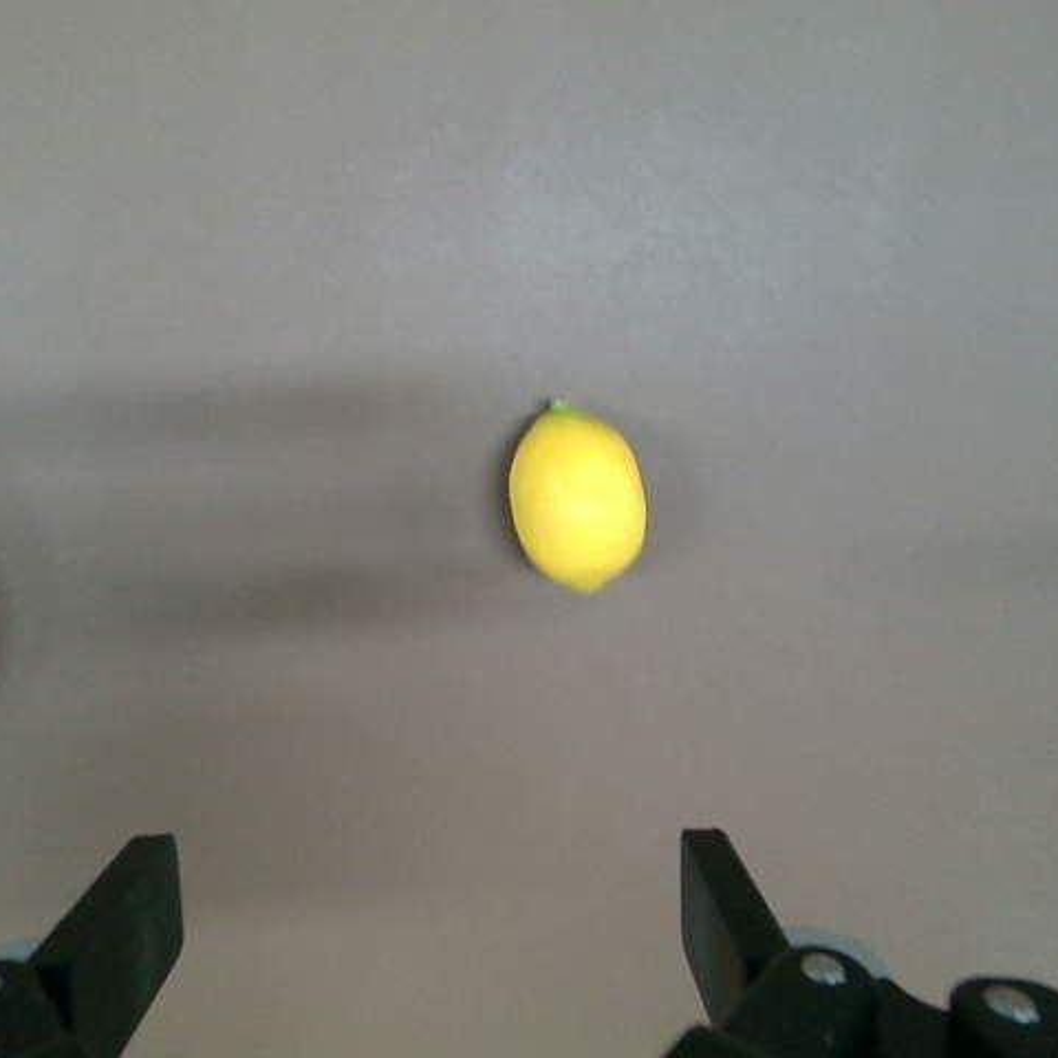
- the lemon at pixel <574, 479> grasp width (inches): 2.7
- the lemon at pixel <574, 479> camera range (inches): 15.3
